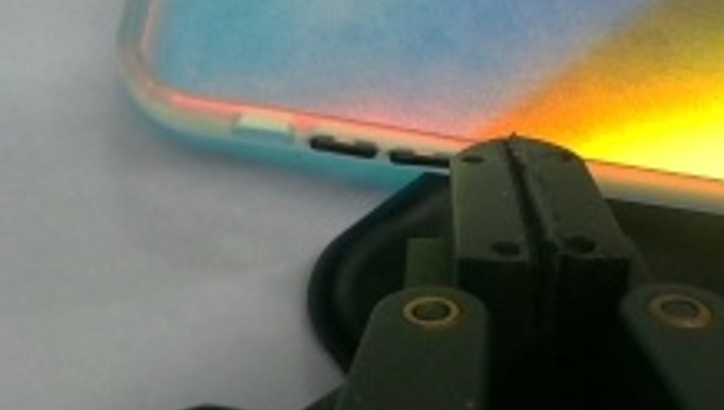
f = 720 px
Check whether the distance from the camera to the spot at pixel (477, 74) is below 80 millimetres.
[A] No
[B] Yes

A

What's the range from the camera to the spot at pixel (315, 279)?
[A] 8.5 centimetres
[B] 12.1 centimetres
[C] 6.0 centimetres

B

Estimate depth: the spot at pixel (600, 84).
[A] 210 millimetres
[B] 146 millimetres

B

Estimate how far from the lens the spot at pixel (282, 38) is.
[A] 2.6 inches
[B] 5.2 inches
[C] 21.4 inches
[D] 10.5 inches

B

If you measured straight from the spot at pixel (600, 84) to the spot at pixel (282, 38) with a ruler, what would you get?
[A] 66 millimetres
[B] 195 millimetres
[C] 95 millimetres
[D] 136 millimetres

A

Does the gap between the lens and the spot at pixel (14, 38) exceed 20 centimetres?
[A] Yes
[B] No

B

